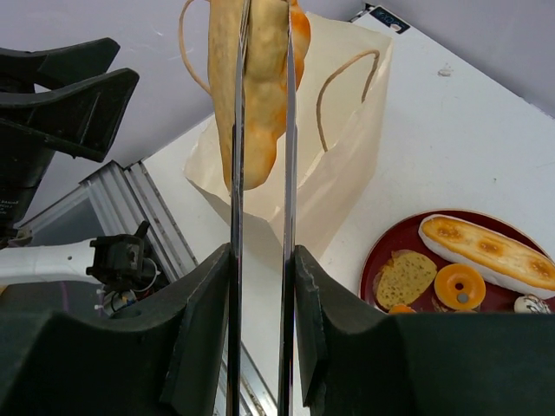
Distance of the plate located at (368,260) relative to the bag located at (346,165) in millimetres?
219 millimeters
Distance of pixel (91,28) relative to the bread located at (260,78) in millimetres?
585 millimeters
Which has the lower depth value, the bag located at (346,165) or the bread located at (260,78)?
the bread
Work out how far the plate located at (368,260) is from the camera's viewpoint. Report lengths in millimetres.
570 millimeters
What distance is pixel (204,376) from the camera at in millimetres?
90 millimeters
the depth at pixel (415,182) in millimetres?
631 millimeters
